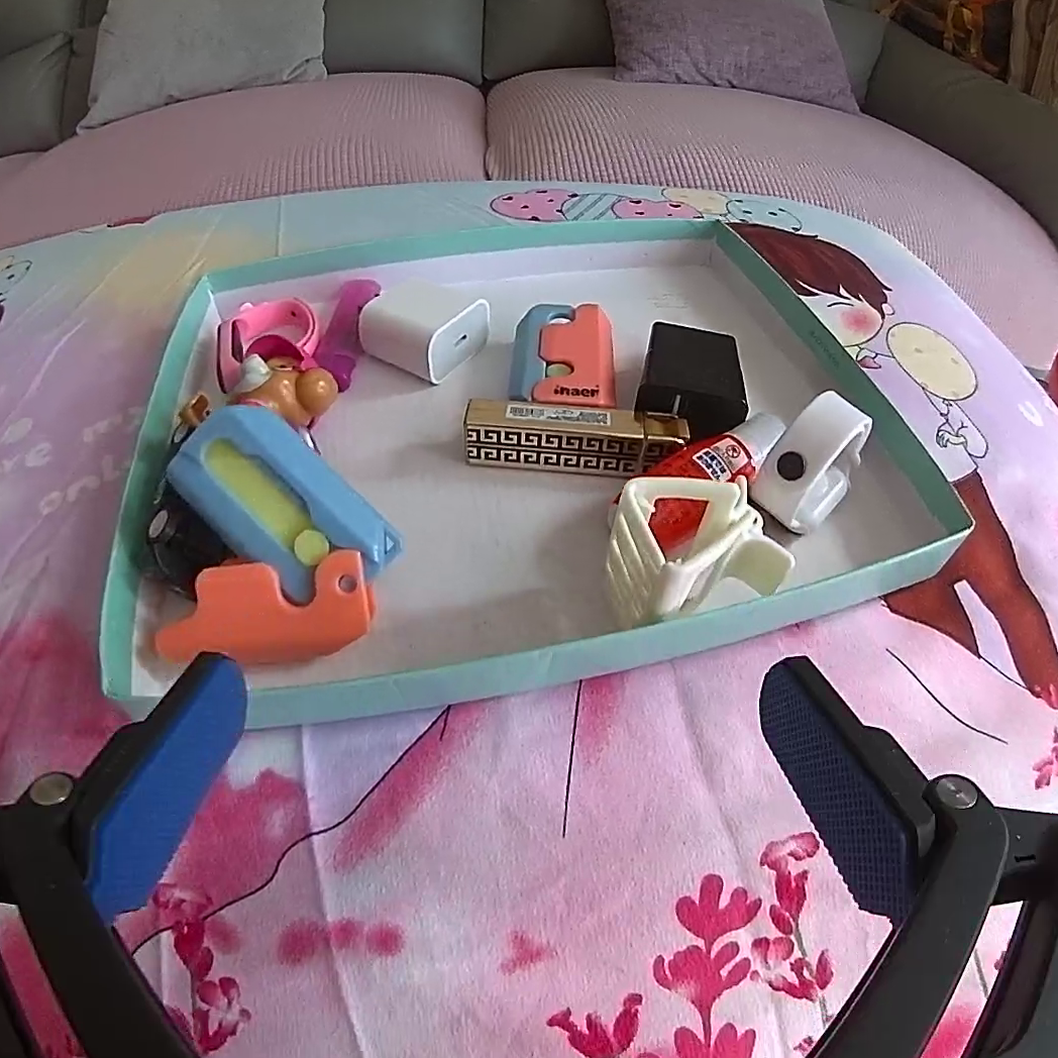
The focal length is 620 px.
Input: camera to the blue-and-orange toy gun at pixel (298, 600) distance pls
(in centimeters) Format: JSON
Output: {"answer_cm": 17}
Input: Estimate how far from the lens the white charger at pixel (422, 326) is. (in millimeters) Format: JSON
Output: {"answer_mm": 249}
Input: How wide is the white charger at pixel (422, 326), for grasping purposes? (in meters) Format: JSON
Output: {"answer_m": 0.05}
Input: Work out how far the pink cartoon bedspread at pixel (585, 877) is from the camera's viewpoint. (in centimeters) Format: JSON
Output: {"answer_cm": 13}
